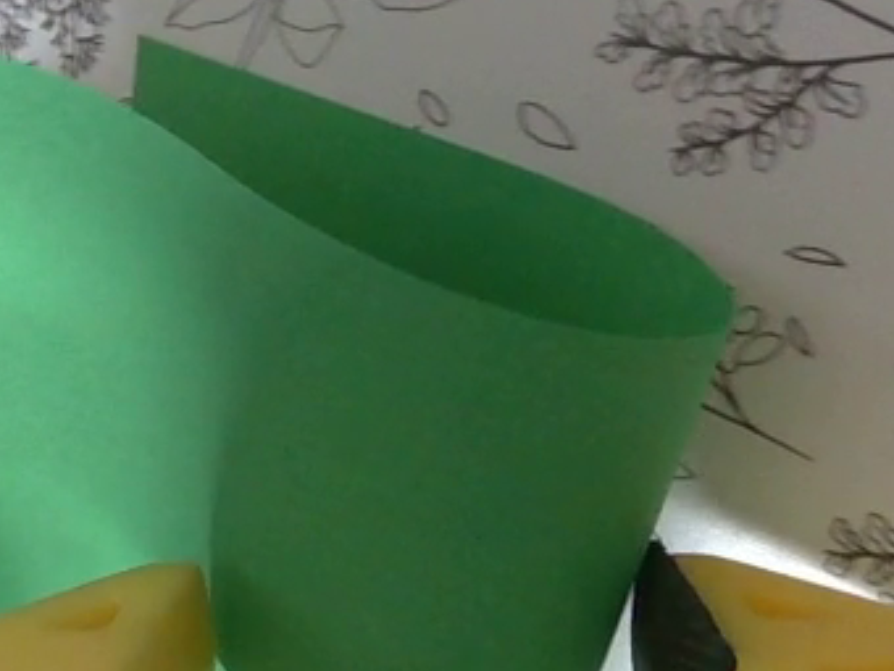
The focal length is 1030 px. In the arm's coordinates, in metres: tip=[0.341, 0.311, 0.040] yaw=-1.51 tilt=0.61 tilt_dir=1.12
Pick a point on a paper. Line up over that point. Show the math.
Paper: pixel (361, 453)
Going straight down, the gripper lands at: (431, 603)
Gap right in the image ≈ -0.005 m
Gap up in the image ≈ 0.014 m
Image right, in the arm's axes = (cos(yaw), sin(yaw)) = (cos(-1.51), sin(-1.51)) = (0.061, -0.998)
Image up, in the arm's axes = (-sin(yaw), cos(yaw)) = (0.998, 0.061)
Move = gap right · image right + gap up · image up = -0.005 · (0.061, -0.998) + 0.014 · (0.998, 0.061) = (0.014, 0.006) m
Target = tip + move = (0.341, 0.311) + (0.014, 0.006) = (0.355, 0.317) m
Distance to move = √(0.014² + 0.006²) = 0.015 m
Already lined up (within 0.02 m)? 0.015 < 0.02, so yes
